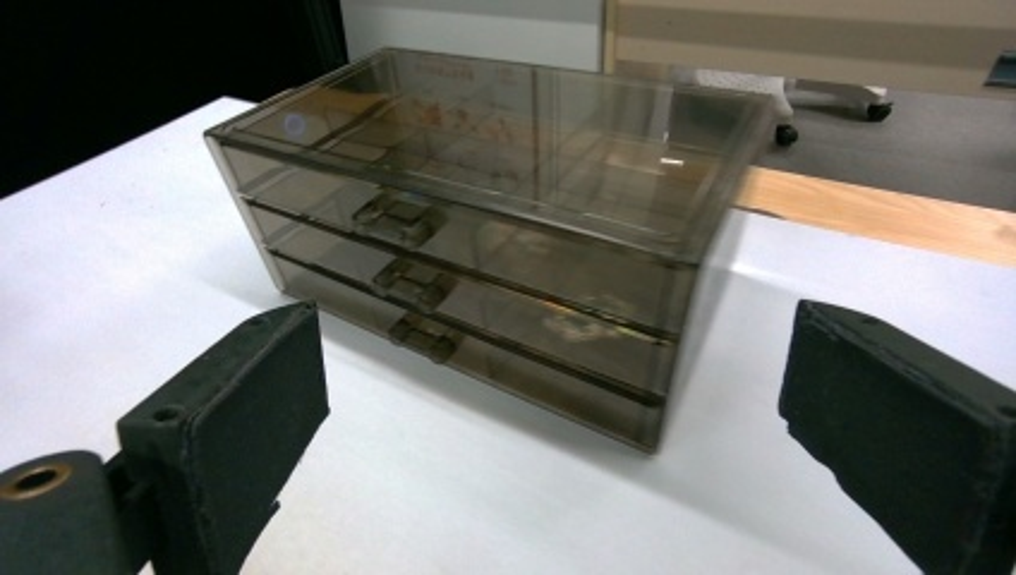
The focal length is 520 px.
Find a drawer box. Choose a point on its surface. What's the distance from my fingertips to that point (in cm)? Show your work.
Where the fingertips would meet: pixel (548, 317), depth ≈ 11.2 cm
Drawer box: pixel (480, 226), depth ≈ 18.5 cm
Forward = object depth - fingertip depth = 18.5 - 11.2 = 7.3 cm
Right of the fingertips ≈ -1.8 cm
Down from the fingertips ≈ -2.8 cm
Straight-line distance = √(forward² + right² + down²) = √(7.3² + (-1.8)² + (-2.8)²) = 8.0 cm
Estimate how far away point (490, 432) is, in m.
0.23
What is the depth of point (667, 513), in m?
0.20
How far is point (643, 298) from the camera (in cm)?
16.5
